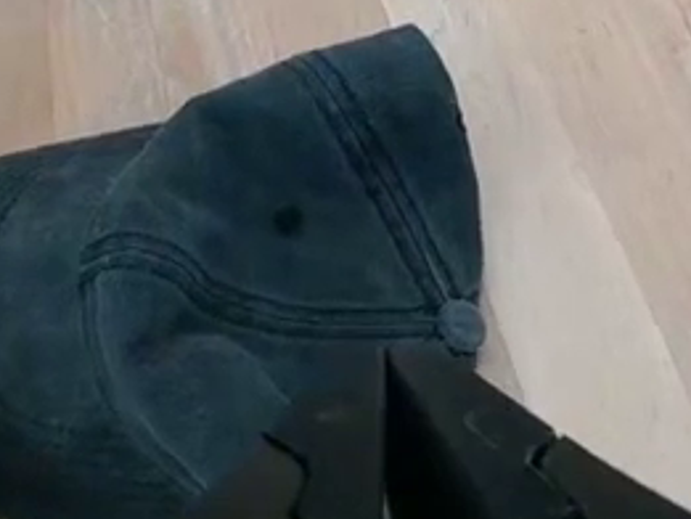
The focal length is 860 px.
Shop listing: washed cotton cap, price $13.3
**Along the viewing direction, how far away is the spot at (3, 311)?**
259 mm.

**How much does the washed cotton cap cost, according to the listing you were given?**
The listing gives its price as $13.3.

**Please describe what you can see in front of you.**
A dark blue-grey fabric cap lies on a light wooden surface. The black fingers of my gripper reach in from the bottom of the view, close to the button on the cap's crown.

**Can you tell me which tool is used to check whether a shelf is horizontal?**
A spirit level.

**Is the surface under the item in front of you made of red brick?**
No, it looks like pale wood.

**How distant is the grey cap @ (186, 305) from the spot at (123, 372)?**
29 mm.

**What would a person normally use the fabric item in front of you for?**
It is worn on the head, often to shade the face from the sun.

